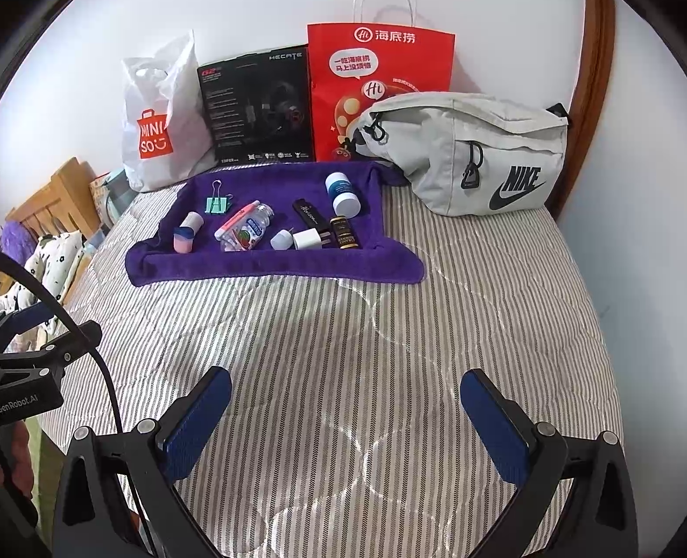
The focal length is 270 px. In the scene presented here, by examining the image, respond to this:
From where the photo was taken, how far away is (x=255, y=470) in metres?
0.185

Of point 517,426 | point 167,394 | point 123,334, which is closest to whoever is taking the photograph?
point 517,426

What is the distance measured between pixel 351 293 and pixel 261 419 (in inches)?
6.42

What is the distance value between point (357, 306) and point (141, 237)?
1.352 ft

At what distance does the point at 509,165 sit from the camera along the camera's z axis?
312 mm

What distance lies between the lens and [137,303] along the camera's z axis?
0.982 ft

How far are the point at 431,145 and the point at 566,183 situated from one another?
470 millimetres

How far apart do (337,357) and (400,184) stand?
1.014 feet

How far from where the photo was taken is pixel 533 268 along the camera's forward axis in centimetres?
32.2

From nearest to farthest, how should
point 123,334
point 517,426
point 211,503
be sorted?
point 517,426 < point 211,503 < point 123,334

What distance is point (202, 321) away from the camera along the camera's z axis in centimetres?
28.2

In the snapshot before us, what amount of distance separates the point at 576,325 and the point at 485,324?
6.21 inches

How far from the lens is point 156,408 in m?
0.214

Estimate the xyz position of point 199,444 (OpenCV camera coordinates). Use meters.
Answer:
(-0.051, 0.057, 0.071)

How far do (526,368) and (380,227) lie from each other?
23.8cm

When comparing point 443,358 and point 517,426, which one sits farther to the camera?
point 443,358

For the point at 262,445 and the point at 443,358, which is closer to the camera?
the point at 262,445

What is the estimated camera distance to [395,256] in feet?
0.954

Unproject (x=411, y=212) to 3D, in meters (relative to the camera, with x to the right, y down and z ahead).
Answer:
(0.101, -0.101, 0.389)

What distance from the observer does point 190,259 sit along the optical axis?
29.4cm

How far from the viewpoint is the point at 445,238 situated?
355 millimetres

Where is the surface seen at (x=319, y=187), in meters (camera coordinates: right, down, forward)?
(-0.040, -0.149, 0.421)

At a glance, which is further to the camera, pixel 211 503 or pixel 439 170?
pixel 439 170
